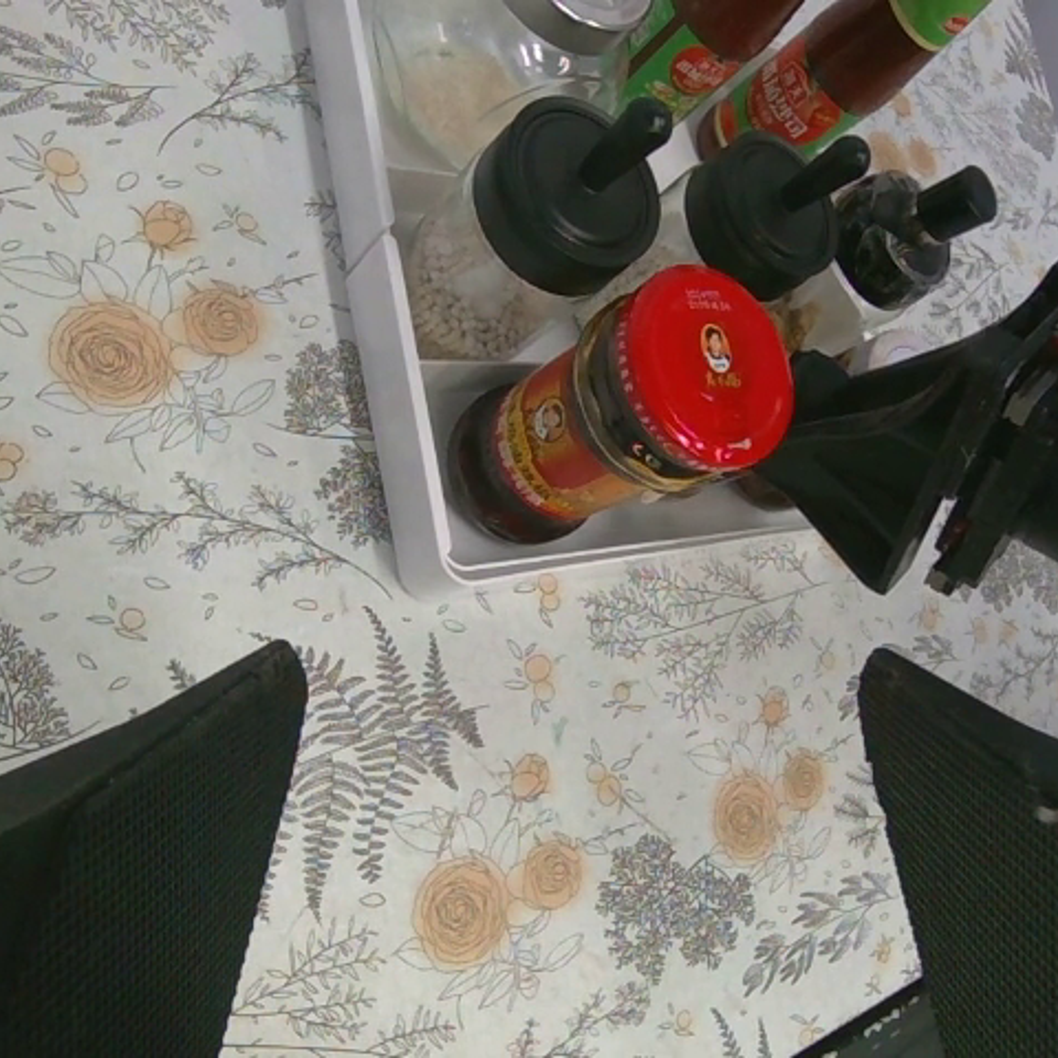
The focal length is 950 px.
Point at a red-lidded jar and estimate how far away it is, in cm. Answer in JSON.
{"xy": [653, 408], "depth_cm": 27.7}
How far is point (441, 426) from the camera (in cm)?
39.0
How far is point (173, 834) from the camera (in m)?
0.100
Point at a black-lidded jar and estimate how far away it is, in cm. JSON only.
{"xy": [543, 221], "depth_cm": 30.3}
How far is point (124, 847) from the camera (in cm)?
9.0
